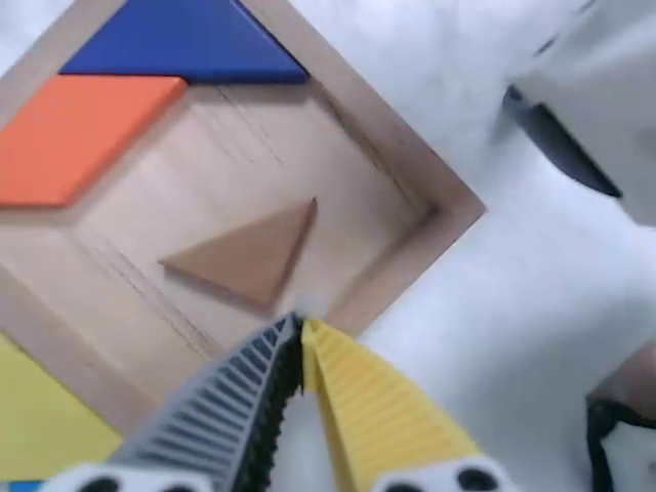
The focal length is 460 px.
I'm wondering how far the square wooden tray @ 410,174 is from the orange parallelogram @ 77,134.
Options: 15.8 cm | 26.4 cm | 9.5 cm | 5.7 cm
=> 9.5 cm
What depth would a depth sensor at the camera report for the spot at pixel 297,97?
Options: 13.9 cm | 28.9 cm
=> 13.9 cm
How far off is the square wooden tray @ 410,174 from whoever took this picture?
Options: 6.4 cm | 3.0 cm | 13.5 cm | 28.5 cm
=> 13.5 cm
